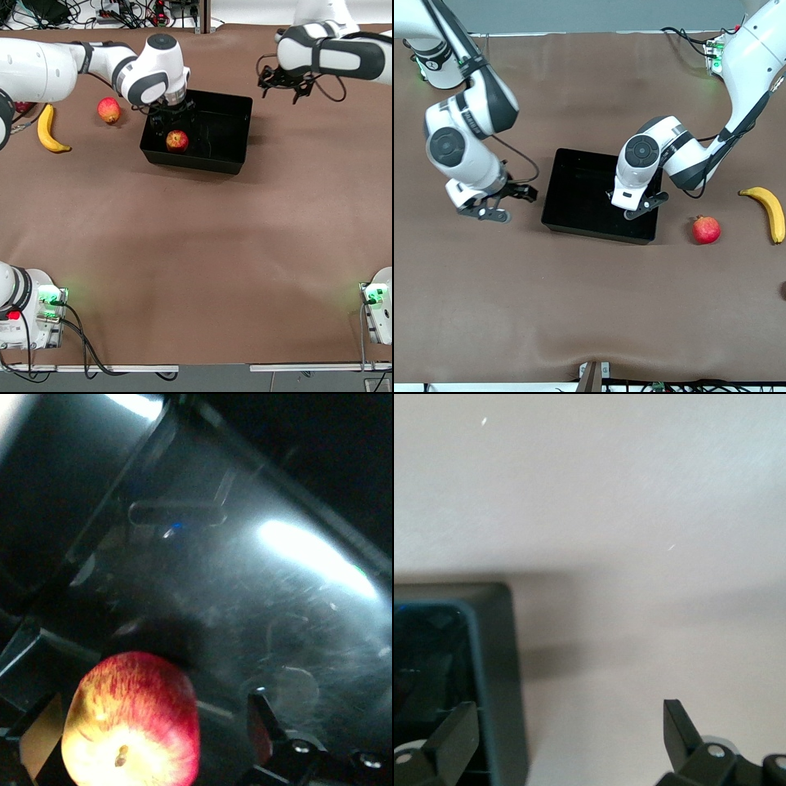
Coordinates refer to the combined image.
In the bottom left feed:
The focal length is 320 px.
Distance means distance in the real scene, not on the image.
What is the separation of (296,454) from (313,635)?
0.104 metres

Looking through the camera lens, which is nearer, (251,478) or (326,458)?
(326,458)

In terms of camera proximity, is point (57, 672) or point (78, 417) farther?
point (57, 672)

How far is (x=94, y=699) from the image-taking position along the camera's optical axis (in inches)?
5.18

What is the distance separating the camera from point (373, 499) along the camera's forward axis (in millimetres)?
151

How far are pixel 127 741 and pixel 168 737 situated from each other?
1.7 cm

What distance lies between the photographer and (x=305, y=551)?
0.603ft

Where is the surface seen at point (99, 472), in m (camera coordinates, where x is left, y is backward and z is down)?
(0.052, -0.170, -0.064)

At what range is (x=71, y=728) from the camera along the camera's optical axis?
13.1cm

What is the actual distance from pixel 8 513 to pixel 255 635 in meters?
0.157

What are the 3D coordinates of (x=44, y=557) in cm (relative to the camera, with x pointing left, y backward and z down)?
(8.8, -17.8, -1.9)

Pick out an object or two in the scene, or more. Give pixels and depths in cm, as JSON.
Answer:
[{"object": "apple", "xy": [132, 721], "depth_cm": 12.6}]

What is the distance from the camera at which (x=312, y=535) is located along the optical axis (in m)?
0.182

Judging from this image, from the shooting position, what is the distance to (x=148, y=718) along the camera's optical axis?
0.418ft

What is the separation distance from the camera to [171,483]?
0.174 meters

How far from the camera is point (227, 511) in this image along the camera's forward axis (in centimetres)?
17.8

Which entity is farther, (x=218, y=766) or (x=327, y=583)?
(x=218, y=766)

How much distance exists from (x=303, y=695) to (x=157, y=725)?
116 mm
